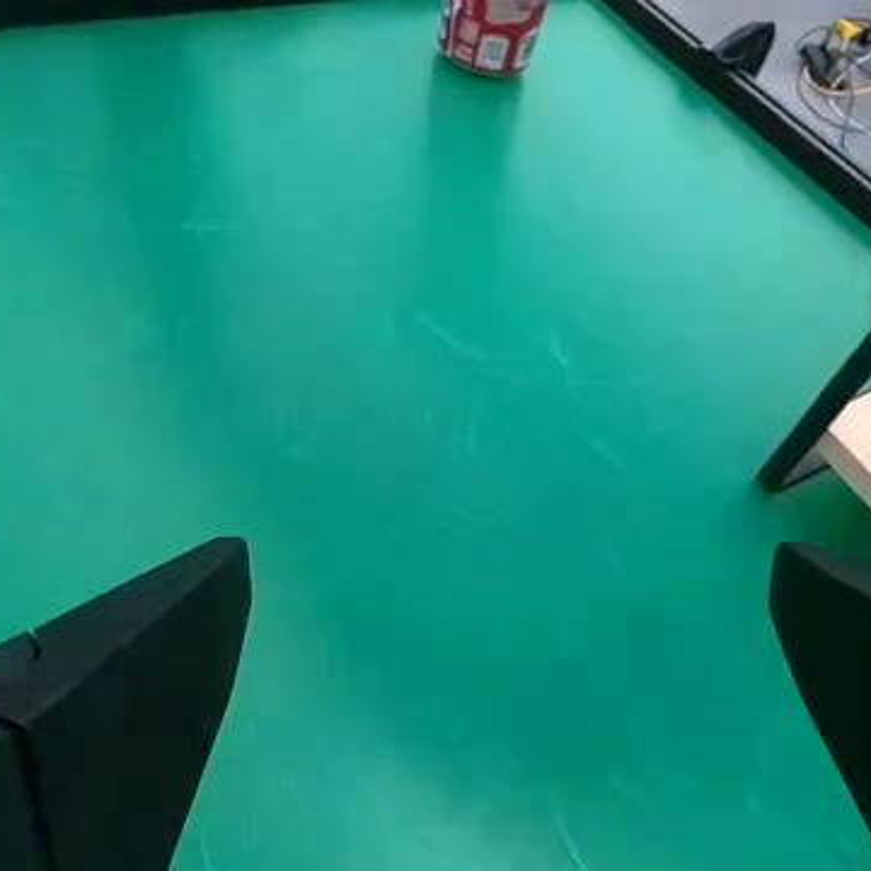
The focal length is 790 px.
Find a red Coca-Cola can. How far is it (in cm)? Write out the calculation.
Location: (499, 35)
Opposite edges: (441, 37), (535, 37)
Size in the image = 535 − 441 = 94 px
Actual size ≈ 6.2 cm
Distance from the camera = focal length × actual size ÷ size in the image = 790 × 6.2 ÷ 94 = 52.1 cm
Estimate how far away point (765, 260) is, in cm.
46.2
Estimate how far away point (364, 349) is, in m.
0.356
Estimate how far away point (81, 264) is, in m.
0.356
